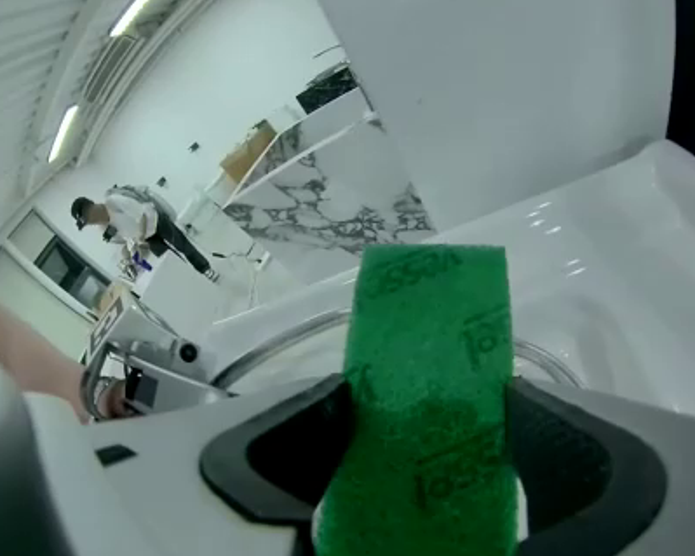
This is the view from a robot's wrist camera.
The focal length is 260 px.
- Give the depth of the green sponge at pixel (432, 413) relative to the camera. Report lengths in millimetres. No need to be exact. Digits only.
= 97
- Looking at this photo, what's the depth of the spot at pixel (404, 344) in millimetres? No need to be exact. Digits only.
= 105
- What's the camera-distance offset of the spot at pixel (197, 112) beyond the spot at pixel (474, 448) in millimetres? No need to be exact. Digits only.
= 3306
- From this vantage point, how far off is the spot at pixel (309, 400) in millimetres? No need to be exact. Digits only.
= 92
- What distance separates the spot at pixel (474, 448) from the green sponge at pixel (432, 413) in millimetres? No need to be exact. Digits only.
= 23
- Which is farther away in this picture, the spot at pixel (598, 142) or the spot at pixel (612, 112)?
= spot at pixel (598, 142)
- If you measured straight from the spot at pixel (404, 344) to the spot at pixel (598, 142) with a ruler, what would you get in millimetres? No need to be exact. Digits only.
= 213
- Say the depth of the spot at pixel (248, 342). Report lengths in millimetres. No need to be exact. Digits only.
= 253
